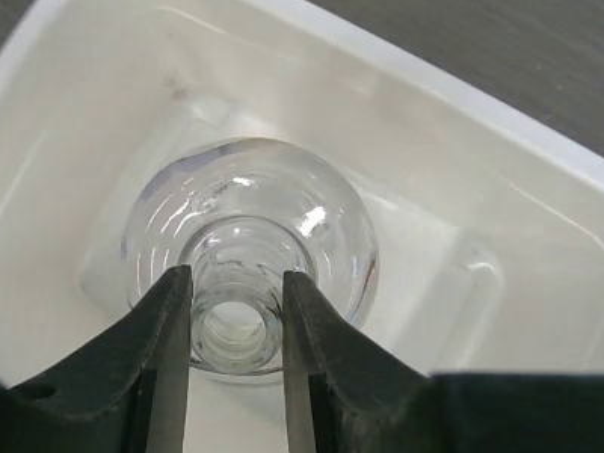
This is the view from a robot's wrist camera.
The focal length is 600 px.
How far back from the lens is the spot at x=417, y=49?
45 centimetres
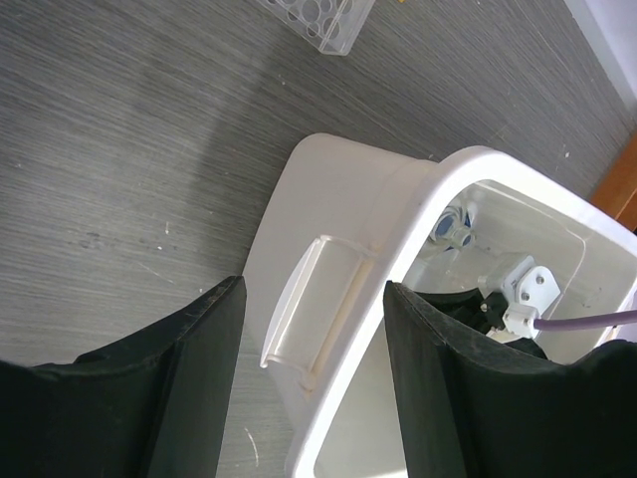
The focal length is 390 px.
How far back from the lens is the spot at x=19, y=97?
23 centimetres
